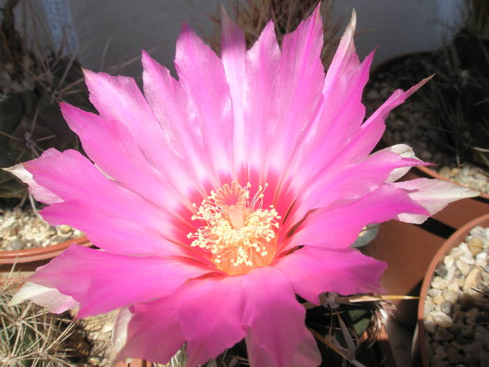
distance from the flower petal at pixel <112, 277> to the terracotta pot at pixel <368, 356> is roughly 2.9 in
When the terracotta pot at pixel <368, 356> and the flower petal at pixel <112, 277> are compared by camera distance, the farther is the terracotta pot.
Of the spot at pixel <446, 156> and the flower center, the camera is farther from the spot at pixel <446, 156>.
